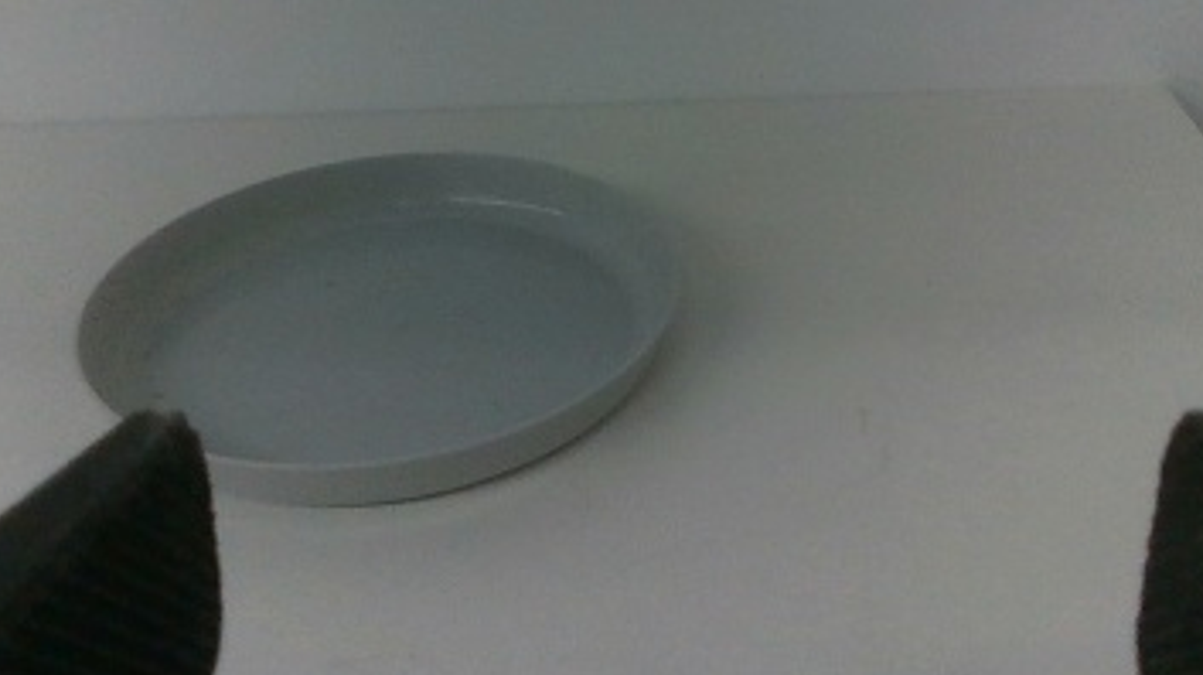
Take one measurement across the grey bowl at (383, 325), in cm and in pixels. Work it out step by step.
Real size: about 18.3 cm
Opposite edges: (88, 379), (679, 280)
Size in the image = sqrt((679 - 88)^2 + (379 - 280)^2) = 599 px
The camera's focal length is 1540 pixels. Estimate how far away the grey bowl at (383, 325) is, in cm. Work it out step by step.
Distance = focal length * real size / size in the image = 1540 * 18.3 / 599 = 47.0 cm
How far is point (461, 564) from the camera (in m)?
0.394
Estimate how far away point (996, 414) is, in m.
0.448
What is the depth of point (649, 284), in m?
0.501
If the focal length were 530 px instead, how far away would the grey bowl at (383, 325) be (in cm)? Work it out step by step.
Distance = focal length * real size / size in the image = 530 * 18.3 / 599 = 16.2 cm
